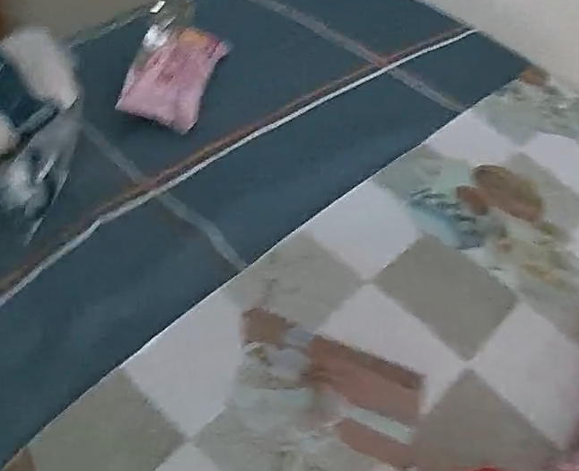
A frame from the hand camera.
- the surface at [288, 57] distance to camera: 42 centimetres
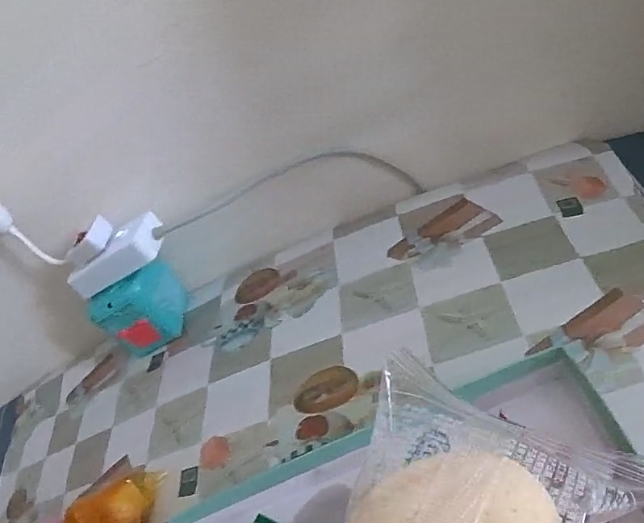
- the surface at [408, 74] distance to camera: 43 centimetres
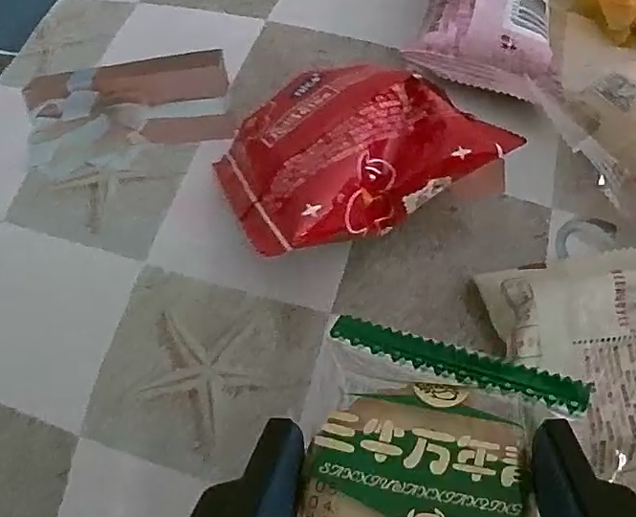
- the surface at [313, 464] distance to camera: 11 centimetres
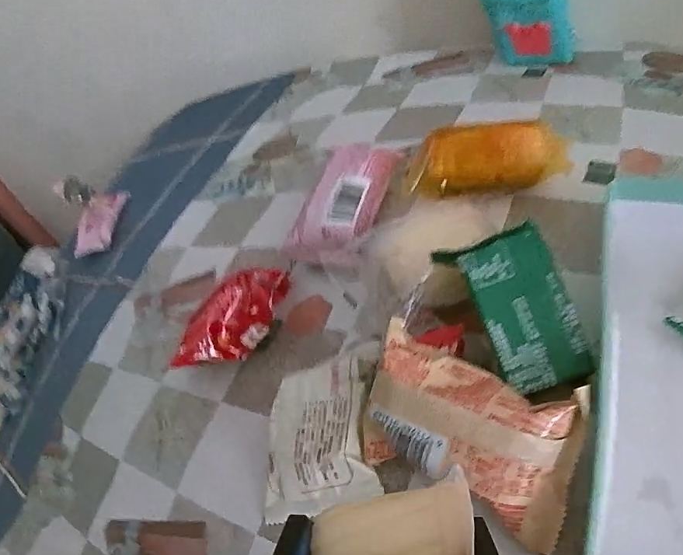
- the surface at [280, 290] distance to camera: 28 centimetres
